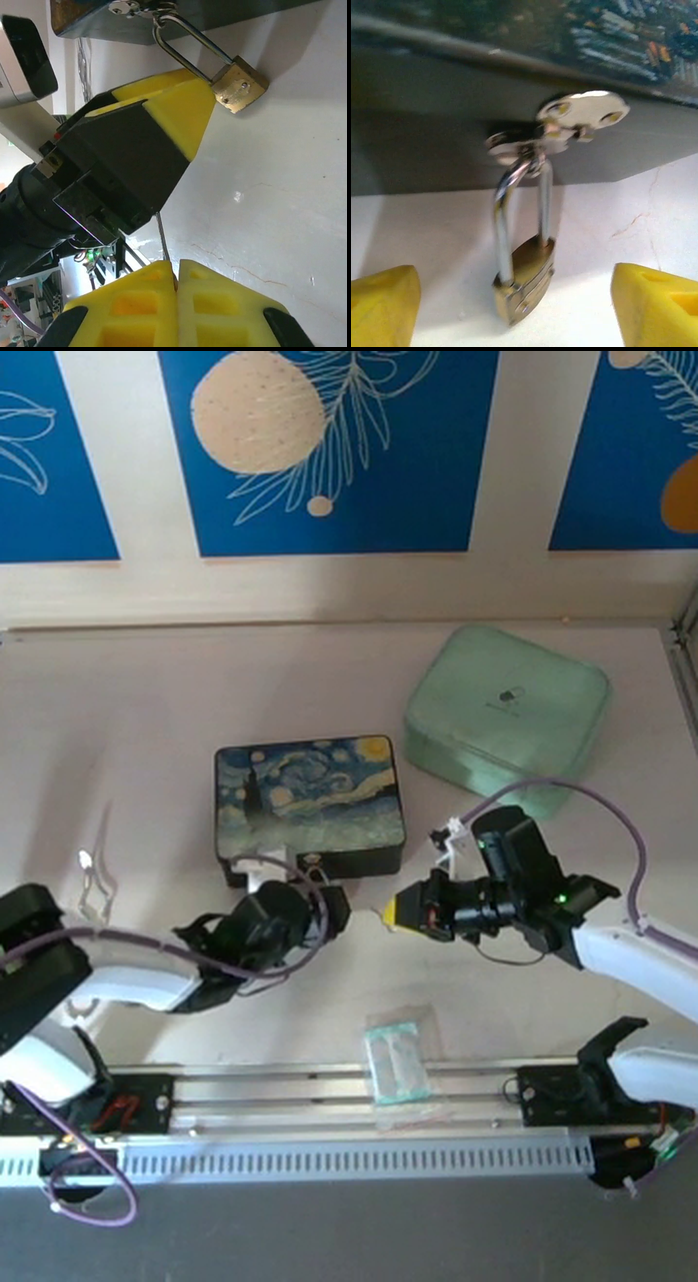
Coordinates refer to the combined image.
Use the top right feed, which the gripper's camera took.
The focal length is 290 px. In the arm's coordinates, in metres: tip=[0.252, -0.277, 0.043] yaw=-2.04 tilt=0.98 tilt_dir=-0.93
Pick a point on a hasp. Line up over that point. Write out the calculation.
Hasp: pixel (568, 123)
Spot straight below the gripper: (507, 279)
Gap right in the picture ≈ -0.016 m, after correcting for the viewing angle (in raw pixels, the point is right of the landing spot)
Gap up in the picture ≈ 0.030 m
Picture right, in the arm's axes = (cos(yaw), sin(yaw)) = (cos(-2.04), sin(-2.04)) = (-0.452, -0.892)
Picture up, in the arm's axes = (-sin(yaw), cos(yaw)) = (0.892, -0.452)
Move = gap right · picture right + gap up · picture up = -0.016 · (-0.452, -0.892) + 0.030 · (0.892, -0.452) = (0.034, 0.001) m
New position = tip + move = (0.252, -0.277) + (0.034, 0.001) = (0.286, -0.276) m
Length of the move = √(0.034² + 0.001²) = 0.034 m
Lined up already (within 0.02 m)? 0.034 ≥ 0.02, so no
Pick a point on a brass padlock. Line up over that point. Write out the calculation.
Brass padlock: pixel (524, 278)
Spot straight below the gripper: (507, 279)
Gap right in the picture ≈ 0.007 m
Gap up in the picture ≈ 0.000 m
Picture right, in the arm's axes = (cos(yaw), sin(yaw)) = (cos(-2.04), sin(-2.04)) = (-0.452, -0.892)
Picture up, in the arm's axes = (-sin(yaw), cos(yaw)) = (0.892, -0.452)
Move = gap right · picture right + gap up · picture up = 0.007 · (-0.452, -0.892) + 0.000 · (0.892, -0.452) = (-0.003, -0.006) m
New position = tip + move = (0.252, -0.277) + (-0.003, -0.006) = (0.249, -0.283) m
Length of the move = √((-0.003)² + (-0.006)²) = 0.007 m
Lined up already (within 0.02 m)? 0.007 < 0.02, so yes
